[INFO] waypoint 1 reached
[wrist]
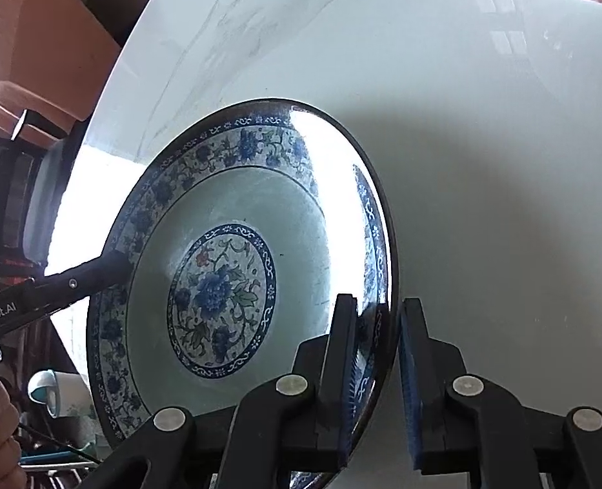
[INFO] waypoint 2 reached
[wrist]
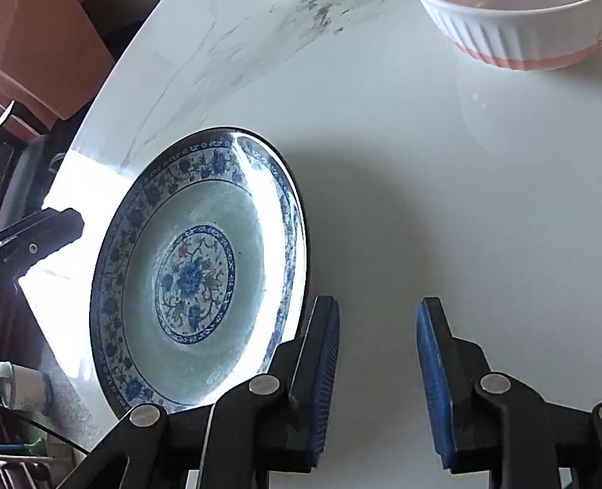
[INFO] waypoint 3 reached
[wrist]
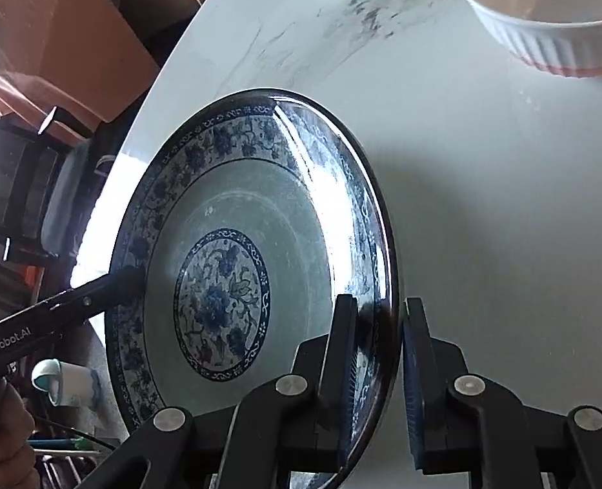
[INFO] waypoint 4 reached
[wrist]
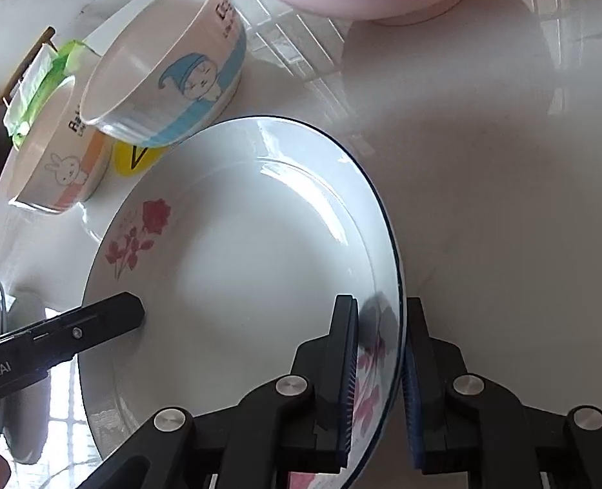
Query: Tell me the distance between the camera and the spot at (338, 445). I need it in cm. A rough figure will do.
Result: 7
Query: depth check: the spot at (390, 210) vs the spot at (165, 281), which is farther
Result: spot at (165, 281)
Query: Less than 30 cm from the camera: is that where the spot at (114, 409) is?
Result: yes
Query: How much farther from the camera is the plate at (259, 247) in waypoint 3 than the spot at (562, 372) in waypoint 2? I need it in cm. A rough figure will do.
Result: 6
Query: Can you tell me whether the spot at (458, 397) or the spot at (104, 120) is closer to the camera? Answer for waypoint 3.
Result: spot at (458, 397)
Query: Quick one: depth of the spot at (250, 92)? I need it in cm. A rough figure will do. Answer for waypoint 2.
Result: 27
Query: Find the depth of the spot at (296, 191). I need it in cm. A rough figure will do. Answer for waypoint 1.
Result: 17
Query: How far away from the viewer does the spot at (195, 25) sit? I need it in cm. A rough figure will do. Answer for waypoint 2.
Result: 38
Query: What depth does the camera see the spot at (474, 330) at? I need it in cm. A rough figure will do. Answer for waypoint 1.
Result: 12
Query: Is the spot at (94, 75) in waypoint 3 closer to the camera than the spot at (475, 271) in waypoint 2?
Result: no
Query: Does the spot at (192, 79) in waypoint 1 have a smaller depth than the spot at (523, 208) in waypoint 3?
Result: no
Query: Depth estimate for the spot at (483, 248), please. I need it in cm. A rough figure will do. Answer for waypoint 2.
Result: 15
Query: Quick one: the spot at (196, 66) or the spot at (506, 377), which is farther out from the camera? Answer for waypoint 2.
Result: spot at (196, 66)
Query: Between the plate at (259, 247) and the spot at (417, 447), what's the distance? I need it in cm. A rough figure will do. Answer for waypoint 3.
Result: 13
